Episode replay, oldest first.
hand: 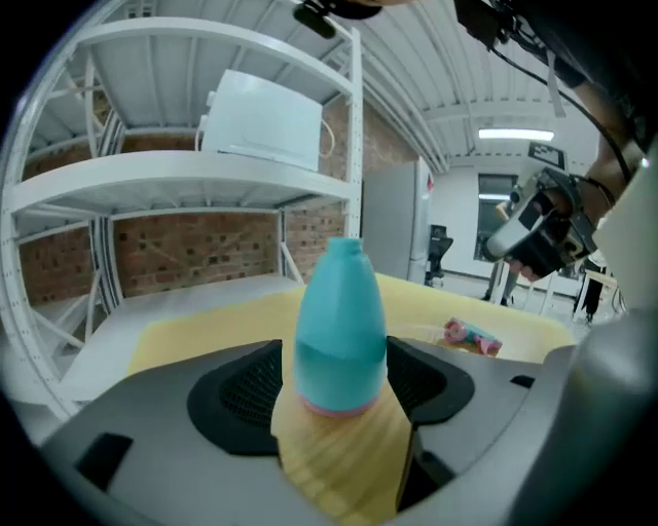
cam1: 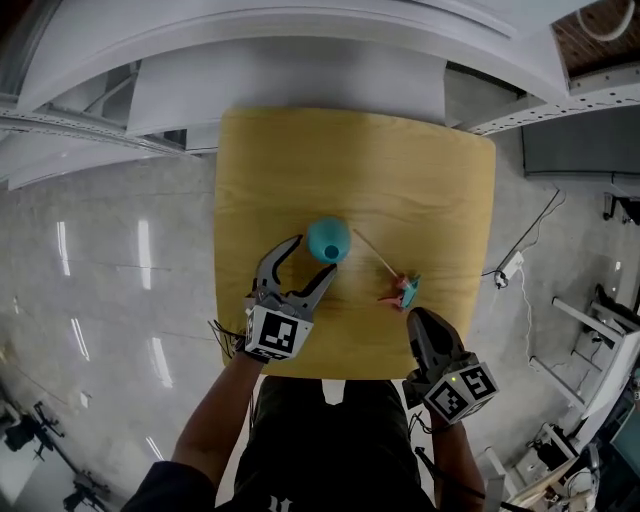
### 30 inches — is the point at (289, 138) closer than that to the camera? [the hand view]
Yes.

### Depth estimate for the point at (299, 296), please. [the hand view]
Approximately 13.8 inches.

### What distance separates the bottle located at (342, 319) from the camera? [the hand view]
Approximately 3.5 inches.

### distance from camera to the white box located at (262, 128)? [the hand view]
Approximately 11.0 inches.

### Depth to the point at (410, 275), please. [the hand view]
Approximately 48.9 inches.

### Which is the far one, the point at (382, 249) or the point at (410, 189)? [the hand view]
The point at (382, 249).

